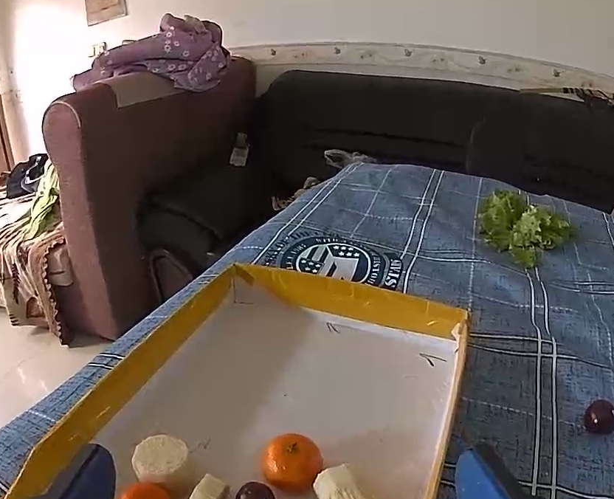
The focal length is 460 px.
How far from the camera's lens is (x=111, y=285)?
1440mm

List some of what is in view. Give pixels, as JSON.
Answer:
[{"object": "shallow yellow-rimmed cardboard tray", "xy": [444, 408]}]

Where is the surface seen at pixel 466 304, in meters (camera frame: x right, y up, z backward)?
(0.158, -0.051, -0.427)

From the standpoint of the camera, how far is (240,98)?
180.7cm

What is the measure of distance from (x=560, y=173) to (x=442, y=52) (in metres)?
0.657

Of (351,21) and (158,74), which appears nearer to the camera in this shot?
(158,74)

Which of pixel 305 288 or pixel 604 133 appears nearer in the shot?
pixel 305 288

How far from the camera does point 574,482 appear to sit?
0.813ft

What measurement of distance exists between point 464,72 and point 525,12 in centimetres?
36.9

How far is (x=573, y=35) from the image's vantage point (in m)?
1.395

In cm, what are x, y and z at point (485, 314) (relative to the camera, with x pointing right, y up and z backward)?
(17.3, -5.9, -41.2)

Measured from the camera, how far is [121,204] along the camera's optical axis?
54.70 inches

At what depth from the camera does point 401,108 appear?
1.599m

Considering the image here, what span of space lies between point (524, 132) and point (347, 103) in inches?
25.90

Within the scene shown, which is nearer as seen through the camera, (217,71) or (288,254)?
(288,254)

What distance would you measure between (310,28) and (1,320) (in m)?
1.905

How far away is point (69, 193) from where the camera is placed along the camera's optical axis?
4.238ft

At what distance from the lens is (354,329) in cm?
40.8
